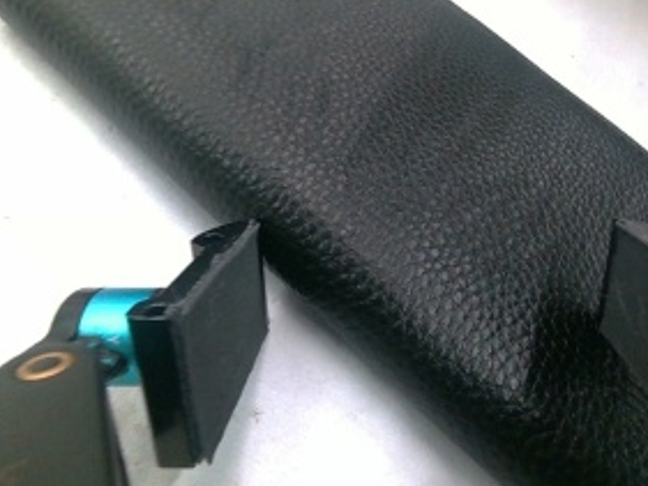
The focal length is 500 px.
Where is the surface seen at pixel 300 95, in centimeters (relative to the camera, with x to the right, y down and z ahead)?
(-0.5, -3.2, 11.2)

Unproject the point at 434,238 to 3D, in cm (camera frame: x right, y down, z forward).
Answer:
(2.3, -0.1, 9.9)

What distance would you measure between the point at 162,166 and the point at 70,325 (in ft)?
0.155

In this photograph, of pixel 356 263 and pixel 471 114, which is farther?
pixel 471 114

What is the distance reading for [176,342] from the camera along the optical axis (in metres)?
0.064

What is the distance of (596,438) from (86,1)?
0.136 metres

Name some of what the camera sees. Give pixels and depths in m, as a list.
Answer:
- case (420,203): 0.103 m

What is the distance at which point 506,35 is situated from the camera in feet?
0.538

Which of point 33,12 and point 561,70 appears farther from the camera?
point 561,70

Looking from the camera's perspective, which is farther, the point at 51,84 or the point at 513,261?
the point at 51,84

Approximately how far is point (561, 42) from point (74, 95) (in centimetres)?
15.2

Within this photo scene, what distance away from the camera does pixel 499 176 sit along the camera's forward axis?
110mm

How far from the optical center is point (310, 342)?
10.4 cm

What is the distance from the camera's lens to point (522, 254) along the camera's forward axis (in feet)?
0.329

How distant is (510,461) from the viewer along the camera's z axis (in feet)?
0.282

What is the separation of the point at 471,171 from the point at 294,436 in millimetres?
67

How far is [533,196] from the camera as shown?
10.8 centimetres

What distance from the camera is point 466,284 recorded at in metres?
0.095
